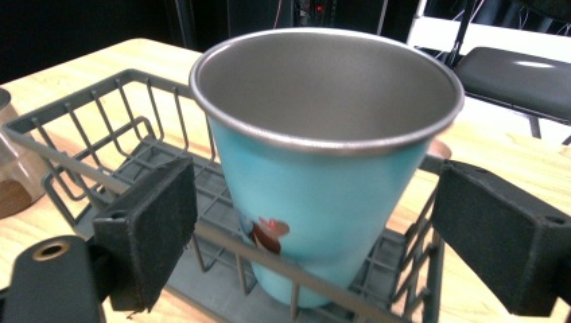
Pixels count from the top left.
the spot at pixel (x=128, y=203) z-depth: 6.4cm
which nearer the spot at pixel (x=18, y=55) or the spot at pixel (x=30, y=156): The spot at pixel (x=30, y=156)
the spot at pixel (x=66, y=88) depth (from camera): 41.2cm
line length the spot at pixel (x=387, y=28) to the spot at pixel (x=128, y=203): 182.2cm
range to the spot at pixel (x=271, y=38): 12.1cm
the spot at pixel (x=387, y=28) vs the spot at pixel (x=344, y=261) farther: The spot at pixel (x=387, y=28)
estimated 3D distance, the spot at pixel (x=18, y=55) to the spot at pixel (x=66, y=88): 82.9cm
